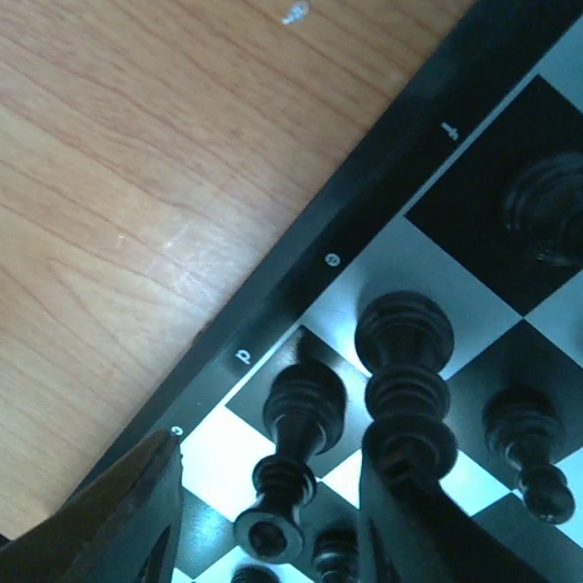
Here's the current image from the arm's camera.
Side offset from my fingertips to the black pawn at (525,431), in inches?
Best guess: 2.0 inches right.
